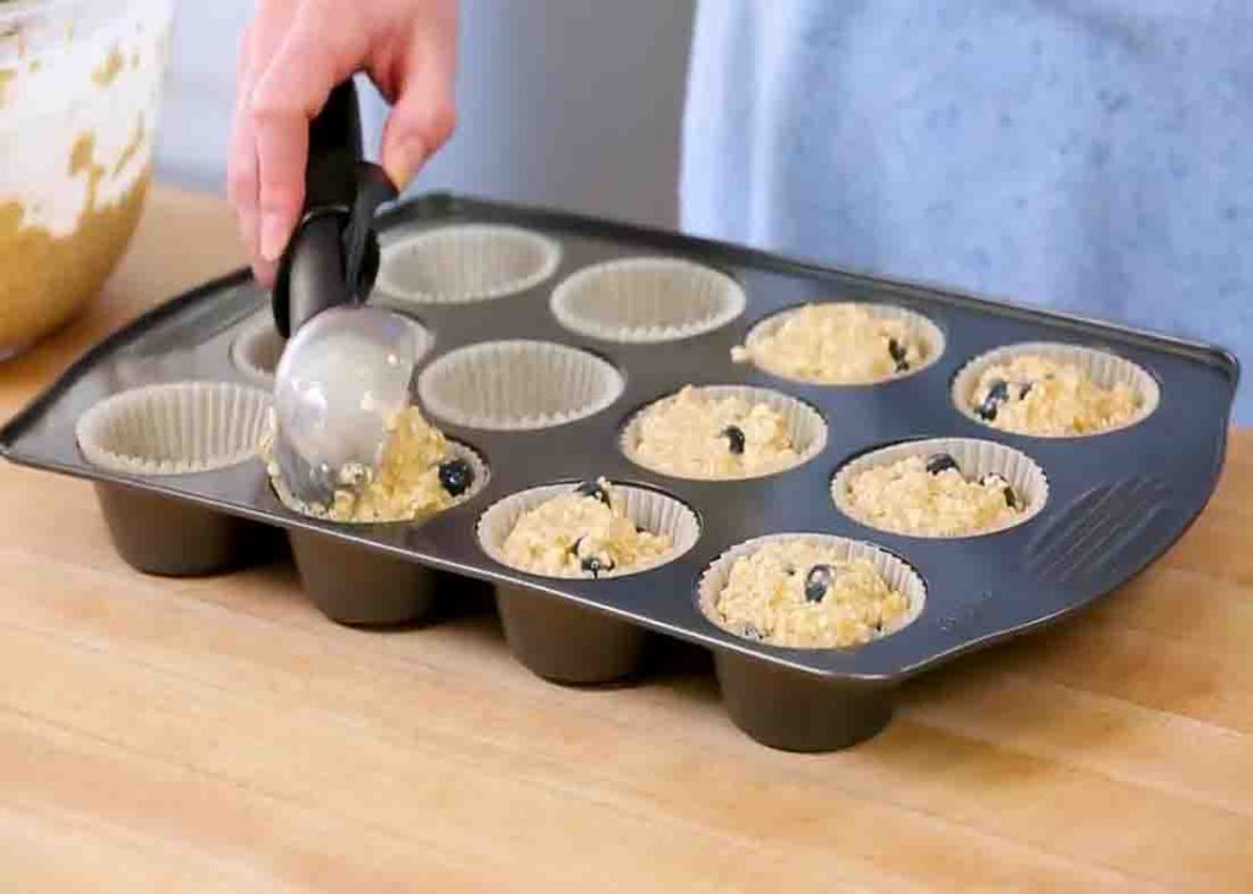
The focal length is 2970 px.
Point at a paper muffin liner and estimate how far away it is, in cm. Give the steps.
Pixel: (635, 508)
Opposite edges: (480, 520), (698, 522)
Apparent span = sqrt((698 - 480)^2 + (522 - 520)^2) = 218 px
Actual span: about 7.0 cm
Depth = focal length * actual span / apparent span = 2970 * 7.0 / 218 = 95.4 cm
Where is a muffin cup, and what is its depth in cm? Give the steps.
Pixel: (570, 624)
Opposite edges: (532, 672), (645, 488)
Apparent span = sqrt((645 - 532)^2 + (672 - 488)^2) = 216 px
Actual span: about 6.6 cm
Depth = focal length * actual span / apparent span = 2970 * 6.6 / 216 = 90.8 cm
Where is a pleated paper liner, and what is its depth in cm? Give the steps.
Pixel: (844, 550)
Opposite edges: (701, 576), (918, 574)
Apparent span = sqrt((918 - 701)^2 + (576 - 574)^2) = 217 px
Actual span: about 6.6 cm
Depth = focal length * actual span / apparent span = 2970 * 6.6 / 217 = 90.3 cm
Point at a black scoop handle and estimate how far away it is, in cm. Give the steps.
Pixel: (330, 219)
Opposite edges: (285, 336), (351, 80)
Apparent span = sqrt((351 - 285)^2 + (336 - 80)^2) = 264 px
Actual span: about 9.0 cm
Depth = focal length * actual span / apparent span = 2970 * 9.0 / 264 = 101.2 cm
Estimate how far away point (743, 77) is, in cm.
120.1
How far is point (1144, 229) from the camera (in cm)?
113.6
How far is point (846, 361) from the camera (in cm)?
103.8
